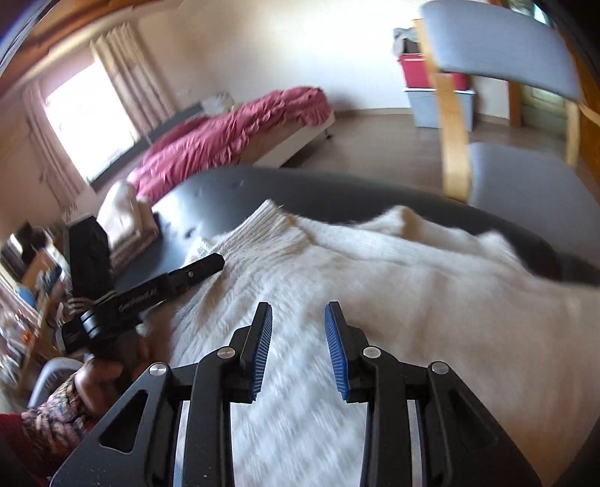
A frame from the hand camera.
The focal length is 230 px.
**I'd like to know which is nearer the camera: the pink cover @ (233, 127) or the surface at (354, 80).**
The pink cover @ (233, 127).

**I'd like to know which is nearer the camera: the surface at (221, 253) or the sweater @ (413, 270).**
The sweater @ (413, 270).

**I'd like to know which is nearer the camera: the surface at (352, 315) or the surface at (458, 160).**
The surface at (352, 315).

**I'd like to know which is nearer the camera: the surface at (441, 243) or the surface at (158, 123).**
The surface at (441, 243).

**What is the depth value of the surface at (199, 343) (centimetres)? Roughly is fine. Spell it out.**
Sixteen centimetres.

